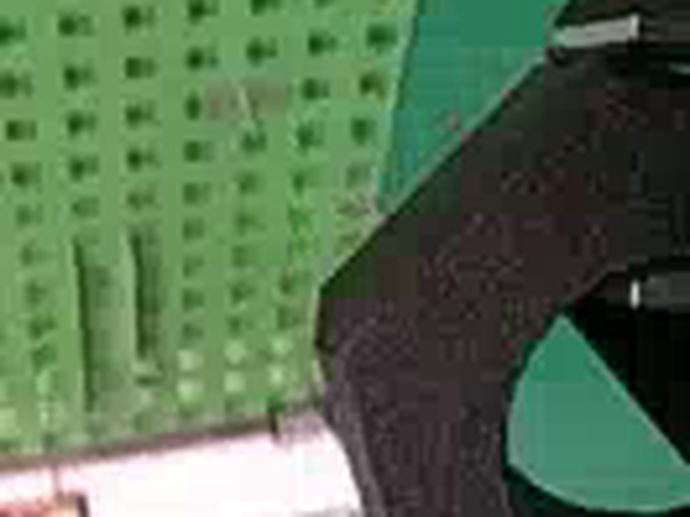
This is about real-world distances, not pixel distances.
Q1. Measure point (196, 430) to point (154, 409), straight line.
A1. roughly 58 mm

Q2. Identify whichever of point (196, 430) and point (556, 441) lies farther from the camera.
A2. The more distant is point (196, 430).

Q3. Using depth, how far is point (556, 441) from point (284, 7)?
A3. Roughly 371 mm in a straight line.

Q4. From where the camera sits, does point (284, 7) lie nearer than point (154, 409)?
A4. yes

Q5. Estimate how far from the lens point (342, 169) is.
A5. Close to 1034 mm.

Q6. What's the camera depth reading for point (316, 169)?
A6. That's 1022 mm.

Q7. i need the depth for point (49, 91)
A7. It's about 859 mm away.

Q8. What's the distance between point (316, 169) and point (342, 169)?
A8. Roughly 26 mm in a straight line.

